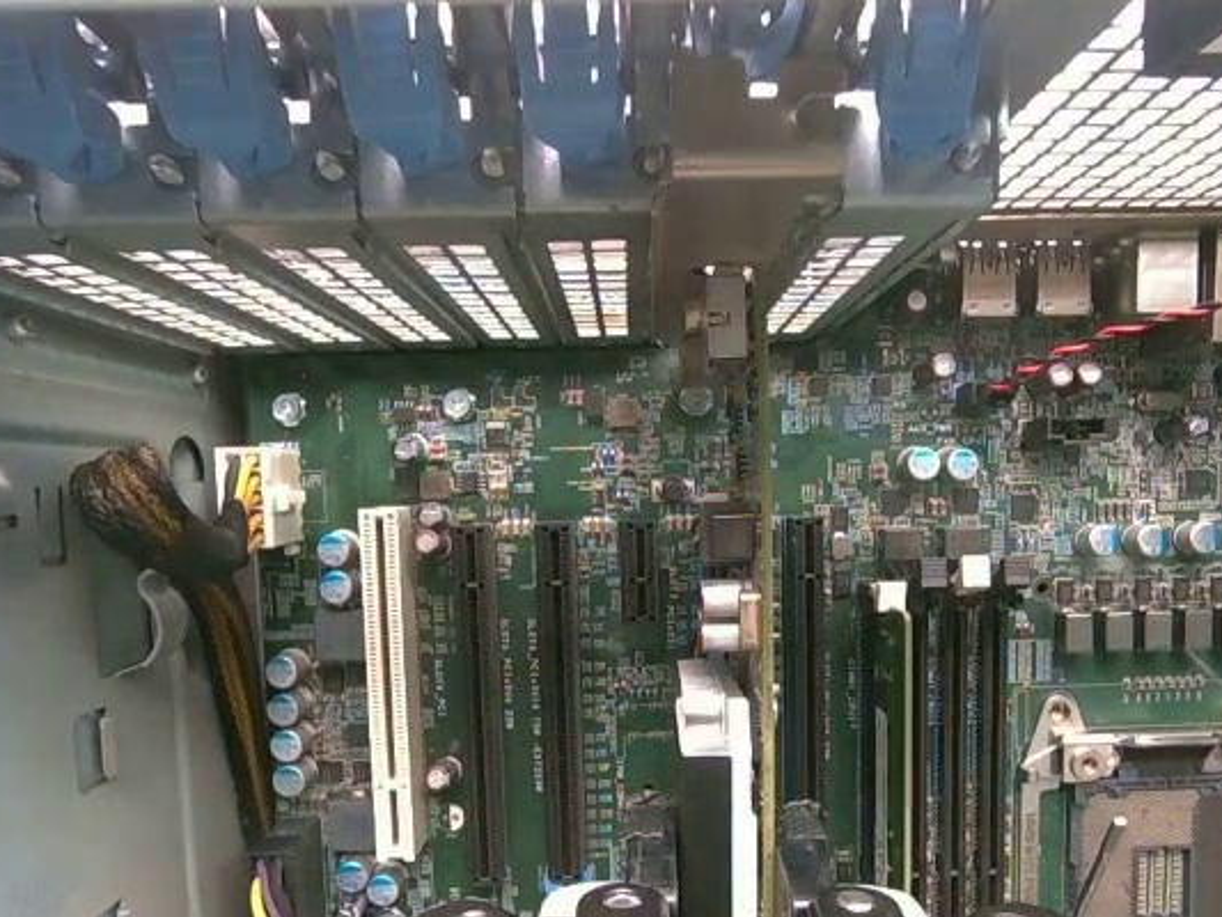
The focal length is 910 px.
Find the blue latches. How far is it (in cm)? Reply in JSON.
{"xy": [397, 95], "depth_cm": 10.0}
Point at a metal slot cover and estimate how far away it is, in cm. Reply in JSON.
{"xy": [727, 230], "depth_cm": 12.6}
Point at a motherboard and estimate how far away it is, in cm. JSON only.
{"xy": [604, 482], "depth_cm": 22.5}
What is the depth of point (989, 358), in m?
0.225
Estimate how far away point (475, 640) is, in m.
0.224
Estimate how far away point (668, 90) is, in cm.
11.0
